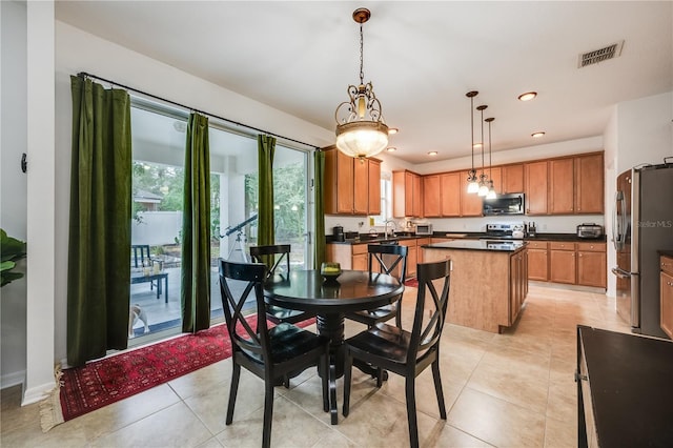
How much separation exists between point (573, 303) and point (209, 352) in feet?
16.3

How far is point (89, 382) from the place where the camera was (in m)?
2.04

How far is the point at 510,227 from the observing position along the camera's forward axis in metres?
5.91

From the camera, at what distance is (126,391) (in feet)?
6.36

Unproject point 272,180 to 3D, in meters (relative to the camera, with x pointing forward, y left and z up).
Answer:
(3.69, 0.86, 0.59)

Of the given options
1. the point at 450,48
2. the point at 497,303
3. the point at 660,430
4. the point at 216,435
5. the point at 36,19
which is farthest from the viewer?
the point at 497,303

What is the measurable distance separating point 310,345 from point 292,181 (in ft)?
9.76

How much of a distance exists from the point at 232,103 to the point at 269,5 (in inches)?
60.6

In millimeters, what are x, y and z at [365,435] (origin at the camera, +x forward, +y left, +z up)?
(1554, -165, -1206)

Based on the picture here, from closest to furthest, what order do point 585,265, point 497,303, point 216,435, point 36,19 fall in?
point 216,435, point 36,19, point 497,303, point 585,265

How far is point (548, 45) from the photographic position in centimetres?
248

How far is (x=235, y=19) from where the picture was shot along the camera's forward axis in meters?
2.20

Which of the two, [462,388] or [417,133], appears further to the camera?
[417,133]

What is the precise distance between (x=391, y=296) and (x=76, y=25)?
334cm

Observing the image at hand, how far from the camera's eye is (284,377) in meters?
1.55

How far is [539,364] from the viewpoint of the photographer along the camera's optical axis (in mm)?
2340

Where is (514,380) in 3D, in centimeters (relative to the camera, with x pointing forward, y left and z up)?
(211, -138, -121)

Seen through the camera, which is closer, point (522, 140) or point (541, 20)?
point (541, 20)

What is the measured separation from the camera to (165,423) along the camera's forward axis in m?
1.66

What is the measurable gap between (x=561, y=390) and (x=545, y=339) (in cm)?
104

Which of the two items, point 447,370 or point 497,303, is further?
point 497,303

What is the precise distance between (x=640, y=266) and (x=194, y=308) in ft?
15.6

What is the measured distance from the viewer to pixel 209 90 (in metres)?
3.17
